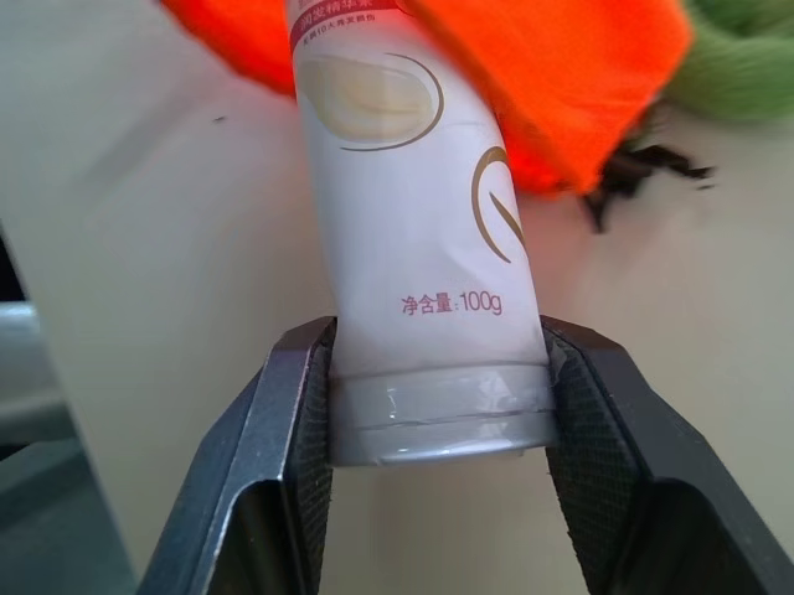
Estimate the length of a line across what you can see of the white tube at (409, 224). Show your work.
True span ≈ 3.7 cm
Edges: (323, 233), (517, 214)
Span in the image = √((517 − 323)² + (233 − 214)²) = 195 px
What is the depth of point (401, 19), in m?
0.094
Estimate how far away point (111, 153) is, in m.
0.169
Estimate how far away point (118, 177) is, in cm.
16.4
